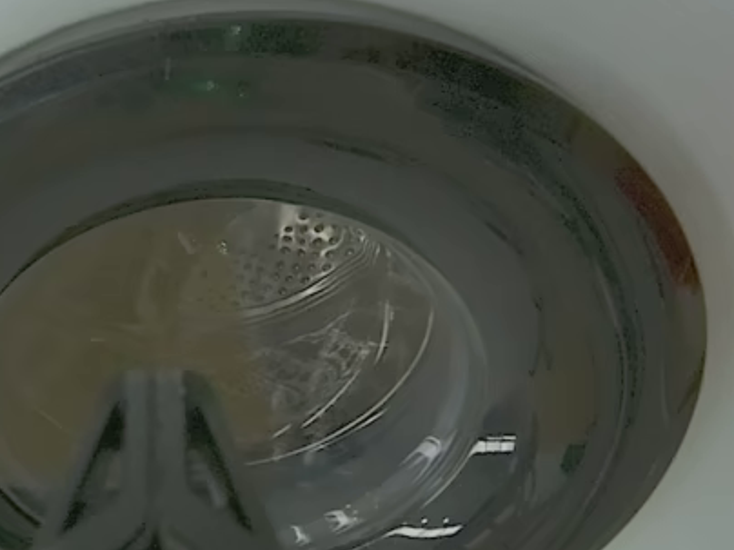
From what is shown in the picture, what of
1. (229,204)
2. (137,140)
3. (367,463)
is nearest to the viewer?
(137,140)

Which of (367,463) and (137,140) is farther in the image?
(367,463)

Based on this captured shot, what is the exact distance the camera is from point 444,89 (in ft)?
1.278

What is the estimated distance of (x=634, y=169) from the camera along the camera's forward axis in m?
0.434

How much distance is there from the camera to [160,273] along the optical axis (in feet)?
1.639

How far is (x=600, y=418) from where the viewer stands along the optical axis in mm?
528

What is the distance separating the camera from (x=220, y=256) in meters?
0.504

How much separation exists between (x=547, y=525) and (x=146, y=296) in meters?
0.286

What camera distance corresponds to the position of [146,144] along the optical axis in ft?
1.244

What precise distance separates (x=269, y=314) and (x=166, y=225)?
3.78 inches

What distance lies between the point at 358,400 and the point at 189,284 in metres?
0.149

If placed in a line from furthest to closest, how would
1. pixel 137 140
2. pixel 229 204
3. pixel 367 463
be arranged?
1. pixel 367 463
2. pixel 229 204
3. pixel 137 140

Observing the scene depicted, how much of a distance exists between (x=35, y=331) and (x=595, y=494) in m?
0.342

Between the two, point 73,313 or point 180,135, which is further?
point 73,313

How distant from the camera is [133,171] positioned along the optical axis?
1.286ft

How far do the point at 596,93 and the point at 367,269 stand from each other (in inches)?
5.79

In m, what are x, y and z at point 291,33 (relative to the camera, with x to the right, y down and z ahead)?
(-0.031, -0.094, 0.362)

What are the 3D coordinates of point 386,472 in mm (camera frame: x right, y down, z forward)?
(11, 135, 622)

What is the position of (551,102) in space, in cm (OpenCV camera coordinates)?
(7.2, -7.0, 40.4)

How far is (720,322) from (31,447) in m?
0.403

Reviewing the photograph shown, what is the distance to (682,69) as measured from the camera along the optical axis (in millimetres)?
457

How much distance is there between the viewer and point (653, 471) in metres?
0.553
